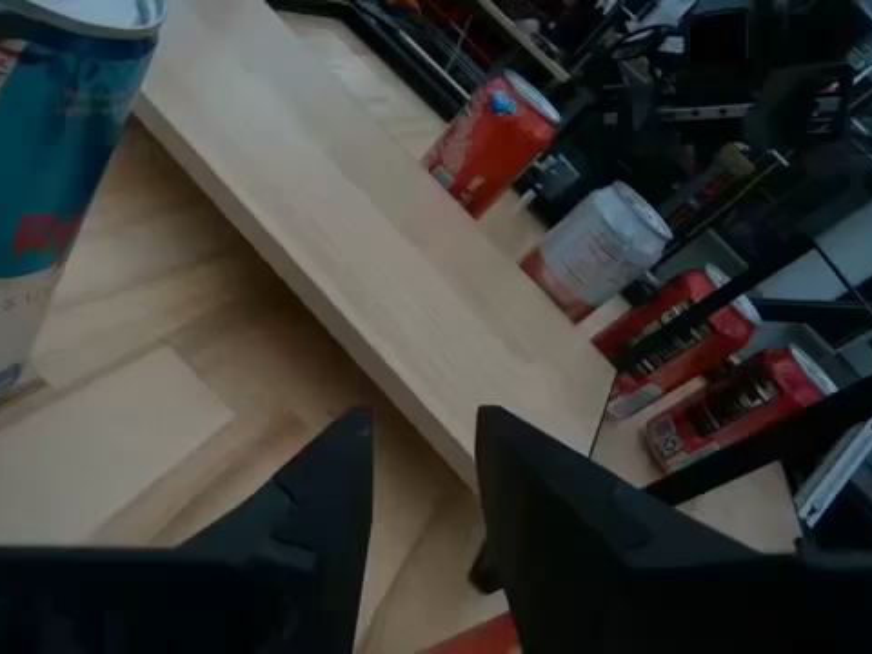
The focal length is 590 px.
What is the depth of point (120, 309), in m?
0.237
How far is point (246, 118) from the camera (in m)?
0.314
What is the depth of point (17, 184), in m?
0.129
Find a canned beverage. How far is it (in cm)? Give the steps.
Position in the image: (502, 133)
Edge pixels: (445, 188), (539, 92)
Apparent size = √((539 − 445)² + (188 − 92)²) = 134 px
True size ≈ 9.3 cm
Distance from the camera = focal length × true size / apparent size = 590 × 9.3 / 134 = 40.9 cm
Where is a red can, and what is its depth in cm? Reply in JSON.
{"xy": [780, 382], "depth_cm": 39.6}
